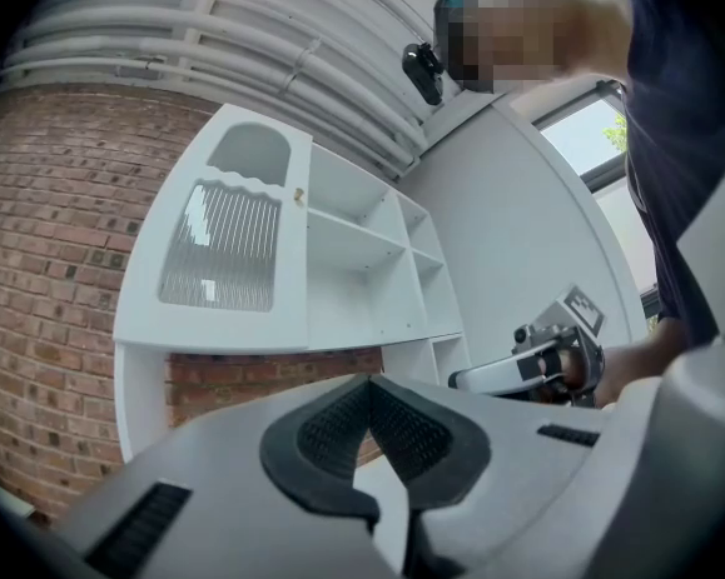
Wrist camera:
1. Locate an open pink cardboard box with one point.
I can't answer that: there isn't an open pink cardboard box in the photo.
2. Does the photo show a tiny gold knob?
Yes
